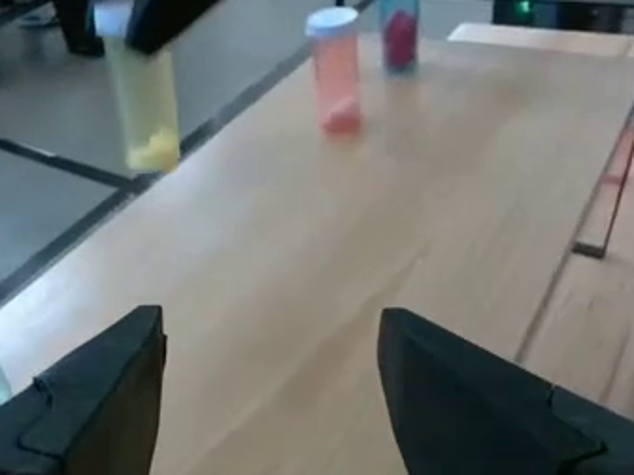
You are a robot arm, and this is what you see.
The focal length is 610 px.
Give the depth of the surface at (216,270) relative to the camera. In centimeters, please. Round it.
Around 26 centimeters
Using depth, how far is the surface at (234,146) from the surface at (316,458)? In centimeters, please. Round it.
Around 20 centimeters
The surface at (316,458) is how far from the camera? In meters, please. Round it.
Around 0.19 meters
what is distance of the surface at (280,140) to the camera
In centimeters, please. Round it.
Around 34 centimeters
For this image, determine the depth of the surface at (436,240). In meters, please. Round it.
Around 0.27 meters
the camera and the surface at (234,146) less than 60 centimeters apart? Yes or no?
Yes
